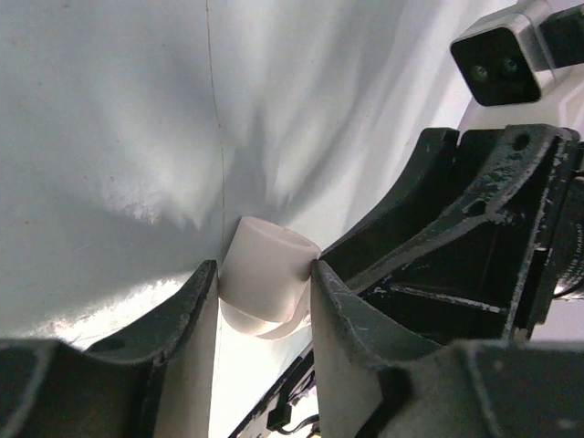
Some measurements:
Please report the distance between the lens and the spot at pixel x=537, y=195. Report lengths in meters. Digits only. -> 0.157
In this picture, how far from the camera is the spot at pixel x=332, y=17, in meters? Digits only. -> 0.135
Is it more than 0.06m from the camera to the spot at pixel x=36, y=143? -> Yep
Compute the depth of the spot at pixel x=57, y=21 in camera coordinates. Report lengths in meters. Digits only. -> 0.064
